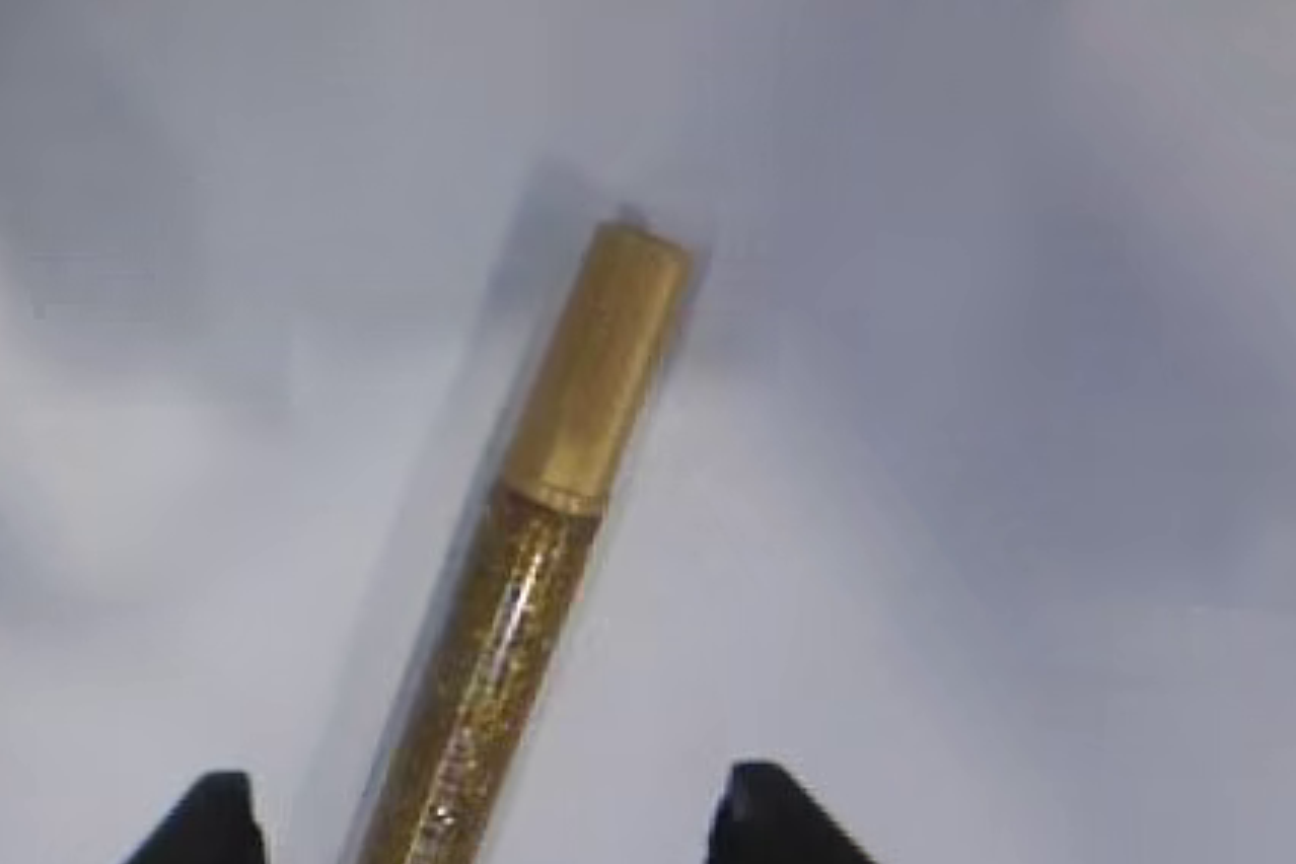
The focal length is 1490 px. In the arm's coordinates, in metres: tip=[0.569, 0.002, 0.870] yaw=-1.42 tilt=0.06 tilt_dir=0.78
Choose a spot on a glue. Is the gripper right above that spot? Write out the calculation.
Glue: pixel (482, 692)
Going straight down, the gripper lands at: (485, 525)
Gap right in the picture ≈ -0.001 m
Gap up in the picture ≈ -0.020 m
Picture right, in the arm's axes = (cos(yaw), sin(yaw)) = (cos(-1.42), sin(-1.42)) = (0.150, -0.989)
Picture up, in the arm's axes = (-sin(yaw), cos(yaw)) = (0.989, 0.150)
Move = gap right × picture right + gap up × picture up = -0.001 × (0.150, -0.989) + (-0.020) × (0.989, 0.150) = (-0.020, -0.002) m
Target = tip + move = (0.569, 0.002) + (-0.020, -0.002) = (0.549, 0.000) m
Length of the move = √((-0.020)² + (-0.002)²) = 0.02010 m
Lined up (within 0.02 m)? 0.02010 ≥ 0.02, so no
